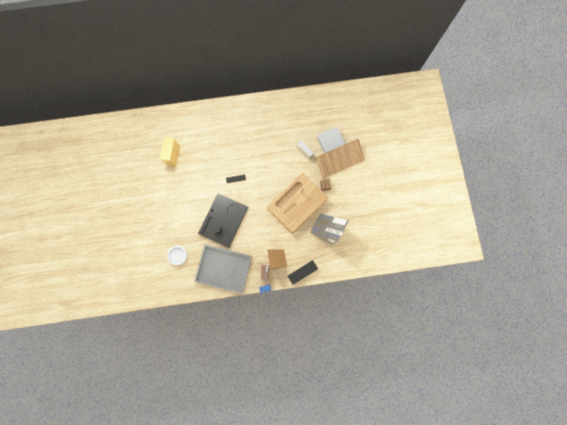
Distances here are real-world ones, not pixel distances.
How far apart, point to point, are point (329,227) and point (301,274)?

0.172m.

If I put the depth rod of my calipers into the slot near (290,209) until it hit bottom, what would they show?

0.009m.

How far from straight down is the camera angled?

10 deg.

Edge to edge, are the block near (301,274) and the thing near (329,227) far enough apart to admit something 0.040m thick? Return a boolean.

True

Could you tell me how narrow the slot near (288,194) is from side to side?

0.023m.

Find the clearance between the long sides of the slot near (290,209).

0.023m.

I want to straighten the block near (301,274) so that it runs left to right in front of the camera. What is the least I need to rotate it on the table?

32 deg.

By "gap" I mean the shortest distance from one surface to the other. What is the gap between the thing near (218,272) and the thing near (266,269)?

0.040m.

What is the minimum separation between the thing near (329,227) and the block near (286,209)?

0.016m.

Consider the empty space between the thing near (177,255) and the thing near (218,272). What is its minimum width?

0.046m.

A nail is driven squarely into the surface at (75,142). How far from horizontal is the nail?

90 deg.

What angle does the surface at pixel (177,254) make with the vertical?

89 deg.

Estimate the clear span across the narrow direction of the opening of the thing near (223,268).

0.110m.

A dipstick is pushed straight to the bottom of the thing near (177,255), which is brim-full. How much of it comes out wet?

0.015m.

